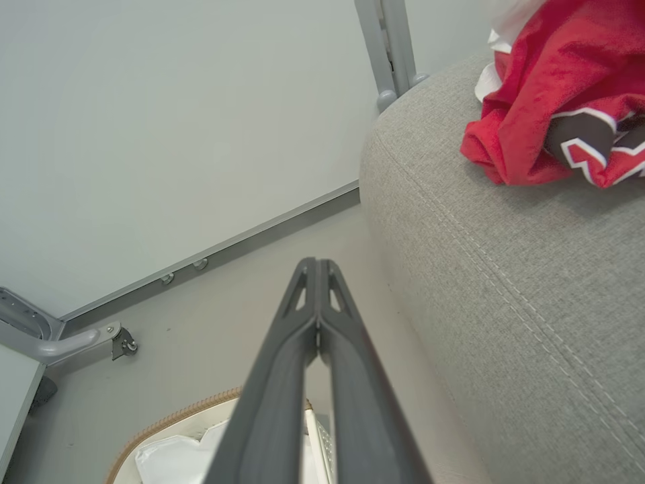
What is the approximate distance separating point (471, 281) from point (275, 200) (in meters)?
0.567

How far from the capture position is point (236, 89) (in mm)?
569

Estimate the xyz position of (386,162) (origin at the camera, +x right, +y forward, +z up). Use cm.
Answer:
(6.5, 33.8, 8.1)

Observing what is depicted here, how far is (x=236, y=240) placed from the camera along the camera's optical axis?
30.84 inches

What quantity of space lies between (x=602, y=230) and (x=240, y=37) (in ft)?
1.807

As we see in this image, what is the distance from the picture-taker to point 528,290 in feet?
0.622

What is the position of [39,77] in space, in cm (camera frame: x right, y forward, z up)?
(-45.1, 48.1, 26.3)

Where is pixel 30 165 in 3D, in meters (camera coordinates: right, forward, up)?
(-0.537, 0.560, 0.142)

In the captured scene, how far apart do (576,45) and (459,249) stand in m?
0.128

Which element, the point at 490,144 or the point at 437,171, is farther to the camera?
the point at 437,171

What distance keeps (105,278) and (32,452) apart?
1.321 feet

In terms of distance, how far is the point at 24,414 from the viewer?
0.625 meters

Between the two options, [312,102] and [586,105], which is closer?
[586,105]

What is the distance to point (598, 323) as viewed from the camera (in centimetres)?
16.0

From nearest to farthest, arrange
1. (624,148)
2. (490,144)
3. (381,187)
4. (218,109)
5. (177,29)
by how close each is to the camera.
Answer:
1. (624,148)
2. (490,144)
3. (381,187)
4. (177,29)
5. (218,109)

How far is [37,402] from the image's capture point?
2.419 ft

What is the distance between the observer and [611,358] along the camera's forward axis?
0.152 meters

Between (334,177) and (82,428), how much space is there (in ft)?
2.502

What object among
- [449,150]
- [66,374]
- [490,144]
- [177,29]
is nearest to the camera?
[490,144]

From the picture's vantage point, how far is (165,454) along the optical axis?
422 millimetres

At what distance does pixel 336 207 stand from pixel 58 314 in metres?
0.772

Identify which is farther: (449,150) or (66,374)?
(66,374)

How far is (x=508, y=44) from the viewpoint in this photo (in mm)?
193
